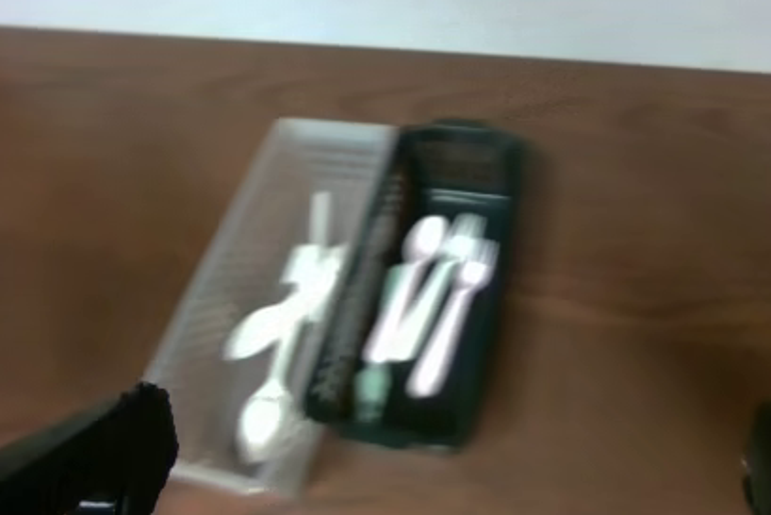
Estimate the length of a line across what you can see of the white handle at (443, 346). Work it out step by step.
True span ≈ 10.7 cm
Edges: (418, 397), (471, 290)
Span in the image = √((471 − 418)² + (397 − 290)²) = 119 px
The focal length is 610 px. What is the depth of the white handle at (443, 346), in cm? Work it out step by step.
Distance from the camera = focal length × true span / span in the image = 610 × 10.7 / 119 = 54.8 cm
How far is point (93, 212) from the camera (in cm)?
69.7
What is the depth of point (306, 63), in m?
0.81
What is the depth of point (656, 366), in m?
0.52
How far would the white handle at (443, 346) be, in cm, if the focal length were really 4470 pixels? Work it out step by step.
Distance from the camera = focal length × true span / span in the image = 4470 × 10.7 / 119 = 401.9 cm
